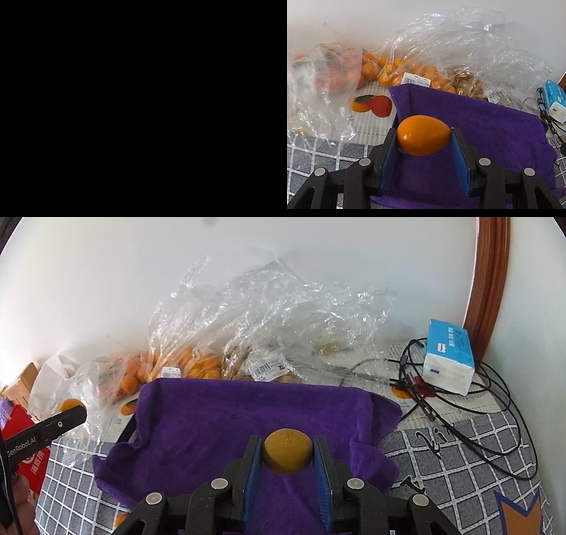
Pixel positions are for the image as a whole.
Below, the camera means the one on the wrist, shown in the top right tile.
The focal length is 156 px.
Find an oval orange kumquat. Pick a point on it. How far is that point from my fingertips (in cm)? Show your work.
Where the fingertips would meet: at (423, 133), depth ≈ 13.1 cm
Oval orange kumquat: at (423, 134), depth ≈ 10.9 cm
Ahead = object depth - fingertip depth = 10.9 - 13.1 = -2.2 cm
Right of the fingertips ≈ 0.0 cm
Down from the fingertips ≈ -0.5 cm
Distance = sqrt(ahead^2 + right^2 + down^2) = sqrt((-2.2)^2 + 0.0^2 + (-0.5)^2) = 2.3 cm
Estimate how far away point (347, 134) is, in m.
0.19
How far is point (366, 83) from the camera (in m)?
0.32
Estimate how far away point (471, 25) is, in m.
0.25
